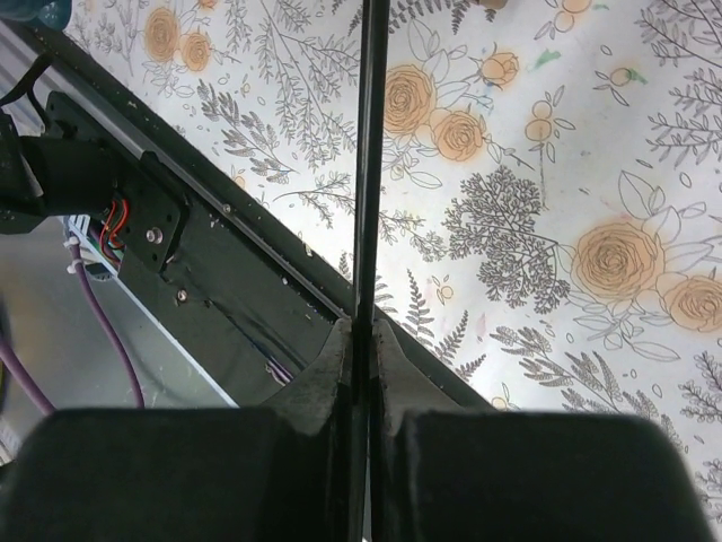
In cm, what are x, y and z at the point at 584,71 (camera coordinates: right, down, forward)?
(10.7, -10.0, 21.4)

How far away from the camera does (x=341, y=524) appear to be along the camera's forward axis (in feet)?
0.234

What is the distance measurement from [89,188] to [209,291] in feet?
0.419

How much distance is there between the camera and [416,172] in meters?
0.263

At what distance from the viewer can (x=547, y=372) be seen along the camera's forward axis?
0.808 feet

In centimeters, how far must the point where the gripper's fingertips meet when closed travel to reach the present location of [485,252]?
12.8

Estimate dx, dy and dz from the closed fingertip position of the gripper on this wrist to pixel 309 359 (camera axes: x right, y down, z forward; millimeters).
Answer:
(-39, 42, 175)

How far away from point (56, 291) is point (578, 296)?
0.508 m

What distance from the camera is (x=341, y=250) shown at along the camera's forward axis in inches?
11.67

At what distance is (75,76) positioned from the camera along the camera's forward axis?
40.0cm

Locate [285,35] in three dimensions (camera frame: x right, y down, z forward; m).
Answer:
(-0.052, -0.158, 0.289)

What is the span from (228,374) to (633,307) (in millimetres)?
293

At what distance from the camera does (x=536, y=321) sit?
24.5 cm

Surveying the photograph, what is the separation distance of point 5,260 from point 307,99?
0.462 meters

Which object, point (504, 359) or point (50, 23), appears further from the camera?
point (50, 23)

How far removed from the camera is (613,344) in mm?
228

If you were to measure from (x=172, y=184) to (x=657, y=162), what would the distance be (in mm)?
333

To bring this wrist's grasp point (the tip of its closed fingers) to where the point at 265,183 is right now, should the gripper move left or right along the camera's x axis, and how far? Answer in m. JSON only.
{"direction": "left", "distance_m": 0.070}

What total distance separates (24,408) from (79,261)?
0.268 meters

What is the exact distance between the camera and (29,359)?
20.82 inches

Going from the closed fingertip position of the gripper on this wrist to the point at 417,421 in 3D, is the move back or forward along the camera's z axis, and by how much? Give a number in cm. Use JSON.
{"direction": "back", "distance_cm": 11.6}

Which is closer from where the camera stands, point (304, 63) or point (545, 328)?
point (545, 328)

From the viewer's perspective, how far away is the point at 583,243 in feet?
0.745

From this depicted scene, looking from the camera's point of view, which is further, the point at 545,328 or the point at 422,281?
the point at 422,281

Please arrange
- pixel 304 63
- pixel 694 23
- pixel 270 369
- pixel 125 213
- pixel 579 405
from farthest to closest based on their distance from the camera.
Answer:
1. pixel 125 213
2. pixel 270 369
3. pixel 304 63
4. pixel 579 405
5. pixel 694 23

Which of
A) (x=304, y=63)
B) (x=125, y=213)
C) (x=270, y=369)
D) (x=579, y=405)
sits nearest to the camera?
(x=579, y=405)

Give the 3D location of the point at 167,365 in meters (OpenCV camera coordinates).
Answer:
(-0.180, 0.081, 0.401)
